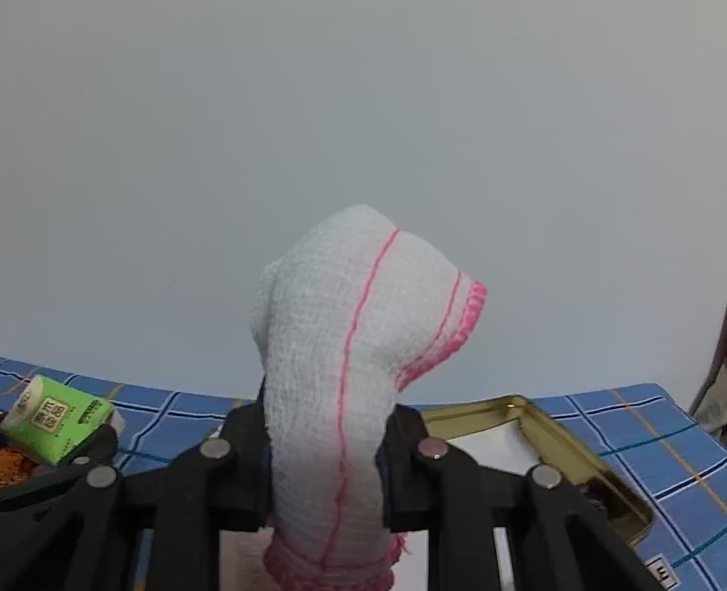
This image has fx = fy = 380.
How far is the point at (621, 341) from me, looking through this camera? 40.5 cm
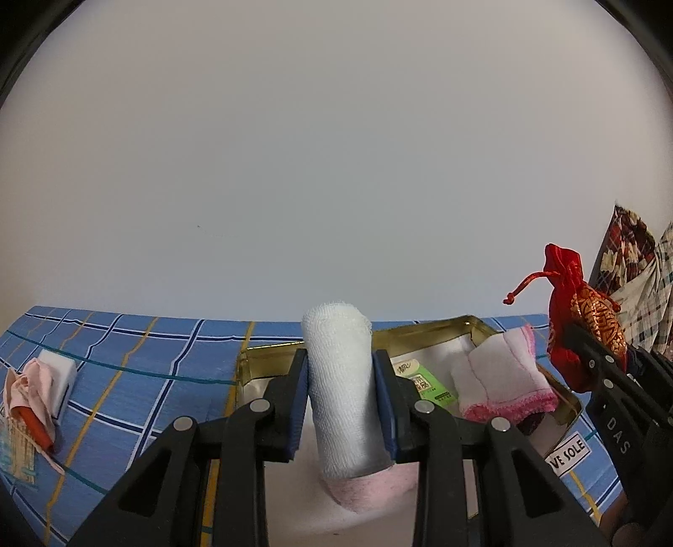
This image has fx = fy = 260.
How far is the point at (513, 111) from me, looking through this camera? 24.3 cm
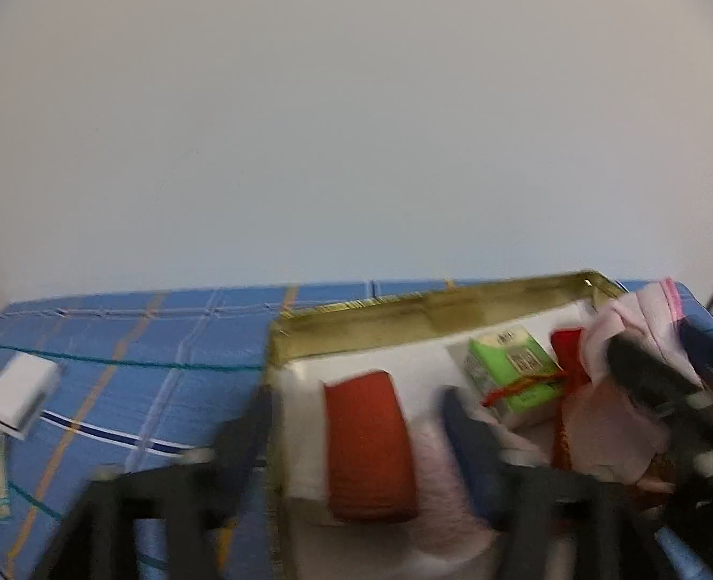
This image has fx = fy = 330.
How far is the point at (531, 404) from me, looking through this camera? 15.3 cm
